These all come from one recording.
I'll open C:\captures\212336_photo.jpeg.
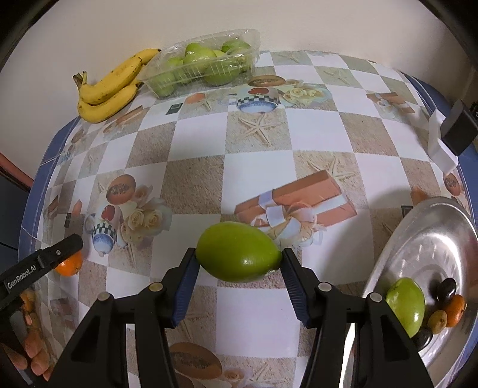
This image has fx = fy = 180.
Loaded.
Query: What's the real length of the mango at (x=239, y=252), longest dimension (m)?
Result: Approximately 0.051 meters.
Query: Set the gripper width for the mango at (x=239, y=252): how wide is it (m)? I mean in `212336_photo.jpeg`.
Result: 0.036 meters, roughly.
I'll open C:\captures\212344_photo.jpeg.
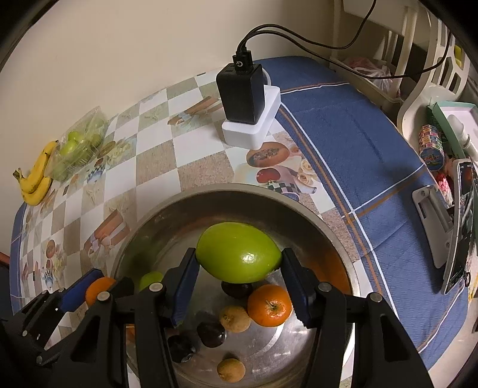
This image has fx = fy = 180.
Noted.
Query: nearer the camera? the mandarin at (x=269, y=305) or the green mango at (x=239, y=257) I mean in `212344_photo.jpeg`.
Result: The green mango, I think.
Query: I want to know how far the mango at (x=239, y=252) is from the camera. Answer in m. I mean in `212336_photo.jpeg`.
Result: The mango at (x=239, y=252) sits about 0.096 meters away.
